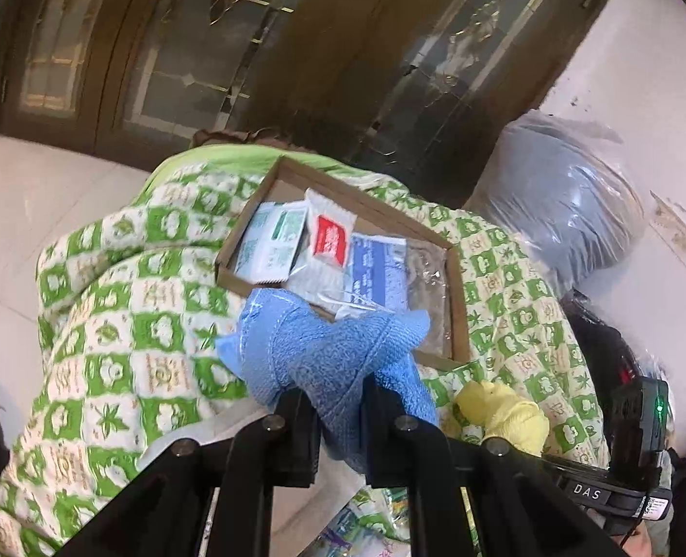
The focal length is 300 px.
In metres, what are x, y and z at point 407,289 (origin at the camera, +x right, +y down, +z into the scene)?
(0.075, 0.013, 0.346)

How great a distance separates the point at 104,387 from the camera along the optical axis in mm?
151

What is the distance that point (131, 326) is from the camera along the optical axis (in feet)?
0.641

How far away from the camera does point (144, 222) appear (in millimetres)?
243

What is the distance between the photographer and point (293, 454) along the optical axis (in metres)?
0.068

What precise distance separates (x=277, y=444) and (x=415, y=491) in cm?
3.8

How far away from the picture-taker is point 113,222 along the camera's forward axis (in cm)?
22.7

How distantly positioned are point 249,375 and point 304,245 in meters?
0.196

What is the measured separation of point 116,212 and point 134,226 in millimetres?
28

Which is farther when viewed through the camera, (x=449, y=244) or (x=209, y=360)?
(x=449, y=244)

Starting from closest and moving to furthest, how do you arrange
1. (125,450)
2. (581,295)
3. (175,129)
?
(125,450), (581,295), (175,129)

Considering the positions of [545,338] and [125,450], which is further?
[545,338]

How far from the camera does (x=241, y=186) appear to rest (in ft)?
1.131

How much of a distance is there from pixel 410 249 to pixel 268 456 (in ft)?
1.214

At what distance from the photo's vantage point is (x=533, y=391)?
300 mm

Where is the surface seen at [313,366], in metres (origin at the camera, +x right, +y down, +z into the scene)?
(-0.011, 0.032, 0.104)

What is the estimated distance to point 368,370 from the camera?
100 mm

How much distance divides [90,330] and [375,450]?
24.4 centimetres

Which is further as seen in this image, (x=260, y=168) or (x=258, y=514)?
(x=260, y=168)

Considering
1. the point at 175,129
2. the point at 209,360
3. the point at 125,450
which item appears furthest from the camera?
the point at 175,129

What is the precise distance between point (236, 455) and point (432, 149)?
122.7 centimetres

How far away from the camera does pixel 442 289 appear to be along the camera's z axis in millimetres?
389

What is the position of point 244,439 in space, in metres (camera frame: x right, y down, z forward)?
(-0.025, 0.042, 0.066)
